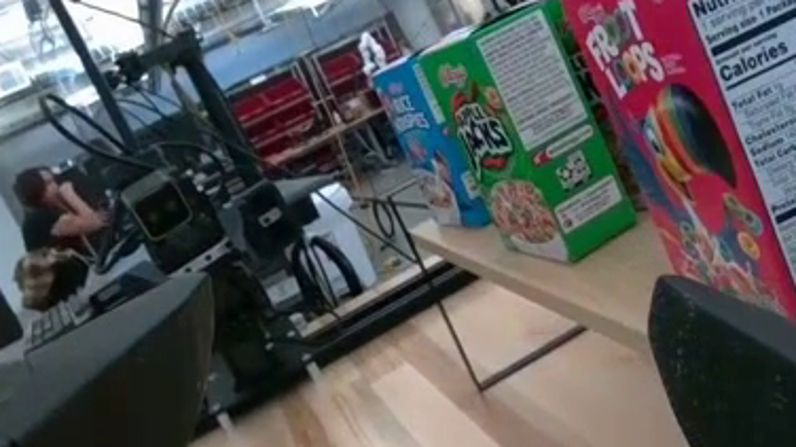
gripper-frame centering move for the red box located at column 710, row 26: 7.6 cm to the right, 3.3 cm up
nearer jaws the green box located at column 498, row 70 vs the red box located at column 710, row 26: The red box
